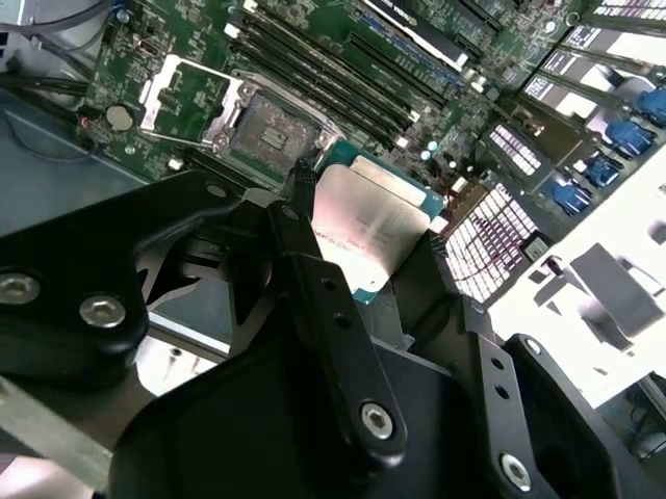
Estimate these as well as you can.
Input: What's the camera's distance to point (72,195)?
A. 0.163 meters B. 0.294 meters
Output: B. 0.294 meters
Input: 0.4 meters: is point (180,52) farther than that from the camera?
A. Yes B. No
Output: B. No
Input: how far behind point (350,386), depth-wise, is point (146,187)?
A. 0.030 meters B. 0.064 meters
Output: A. 0.030 meters
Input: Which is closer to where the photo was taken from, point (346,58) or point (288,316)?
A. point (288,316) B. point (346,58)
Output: A. point (288,316)
